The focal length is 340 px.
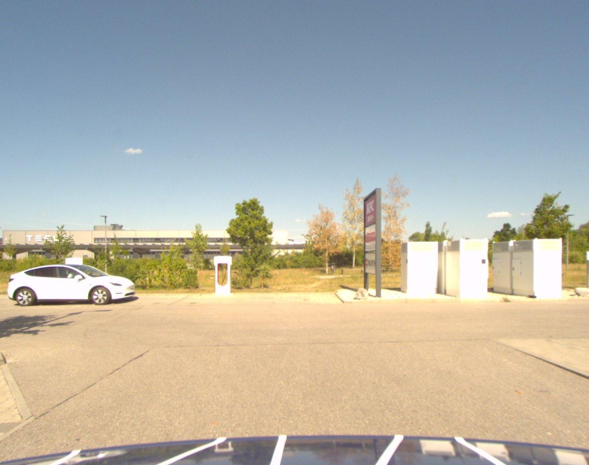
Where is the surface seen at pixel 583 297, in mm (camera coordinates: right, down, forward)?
(10989, 2518, 13299)

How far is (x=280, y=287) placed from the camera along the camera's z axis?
1909 centimetres

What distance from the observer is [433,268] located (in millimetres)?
14892

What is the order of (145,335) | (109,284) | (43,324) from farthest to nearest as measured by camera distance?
(109,284)
(43,324)
(145,335)

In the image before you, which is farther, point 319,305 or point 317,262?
point 317,262

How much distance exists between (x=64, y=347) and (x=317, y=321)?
5969 millimetres

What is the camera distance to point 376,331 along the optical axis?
762cm

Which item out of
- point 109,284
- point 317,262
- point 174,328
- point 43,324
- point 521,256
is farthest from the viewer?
point 317,262

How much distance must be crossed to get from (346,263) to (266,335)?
33.1 m

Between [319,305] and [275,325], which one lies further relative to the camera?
[319,305]

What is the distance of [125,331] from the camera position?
8.14 meters

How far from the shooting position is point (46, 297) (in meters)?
12.8

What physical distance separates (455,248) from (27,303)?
16.8m

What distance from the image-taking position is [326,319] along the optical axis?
31.4 feet

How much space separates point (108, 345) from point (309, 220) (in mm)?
26668

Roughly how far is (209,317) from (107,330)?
9.56 feet

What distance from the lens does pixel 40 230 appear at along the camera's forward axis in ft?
253

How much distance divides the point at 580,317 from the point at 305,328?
7752mm

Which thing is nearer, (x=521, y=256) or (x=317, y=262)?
(x=521, y=256)

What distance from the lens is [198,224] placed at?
3933 centimetres

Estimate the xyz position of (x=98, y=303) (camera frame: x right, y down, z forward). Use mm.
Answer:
(-7604, 2757, 12885)

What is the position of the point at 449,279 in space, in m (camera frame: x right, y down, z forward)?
(6.33, 1.96, 14.25)

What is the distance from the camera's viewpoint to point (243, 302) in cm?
1422
